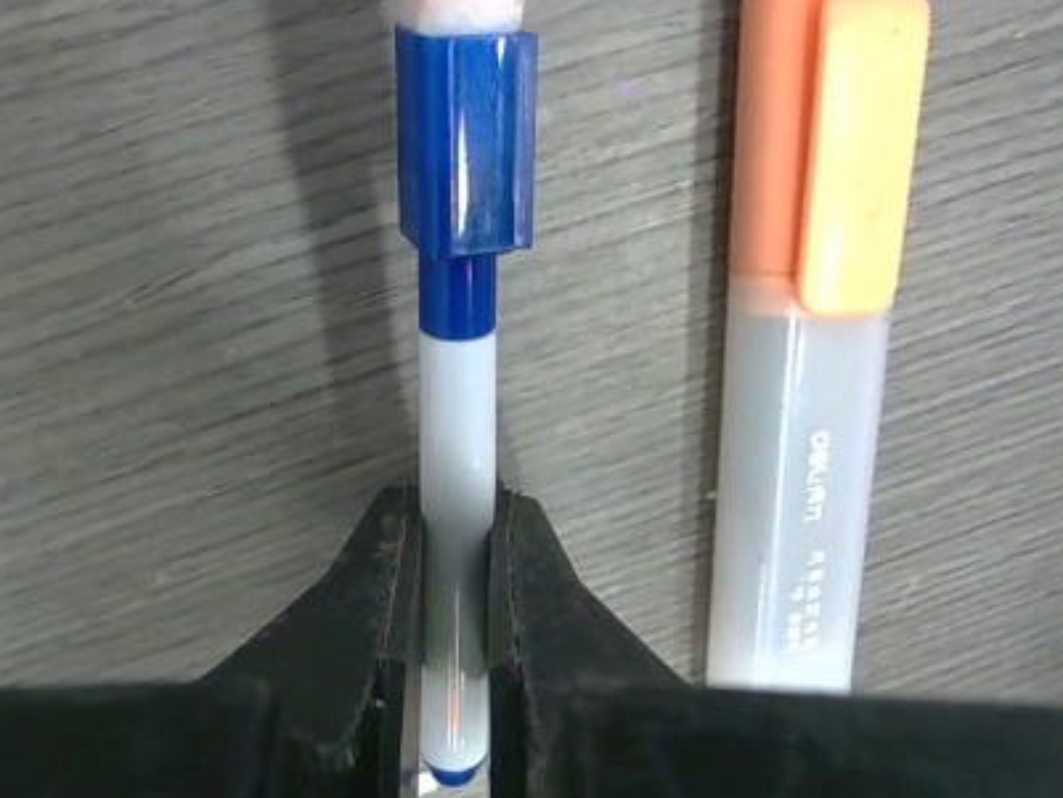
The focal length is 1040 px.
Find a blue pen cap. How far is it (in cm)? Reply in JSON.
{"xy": [465, 86], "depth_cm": 10.0}
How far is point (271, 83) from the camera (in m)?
0.129
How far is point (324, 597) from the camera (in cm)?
10.2
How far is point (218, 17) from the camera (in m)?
0.126
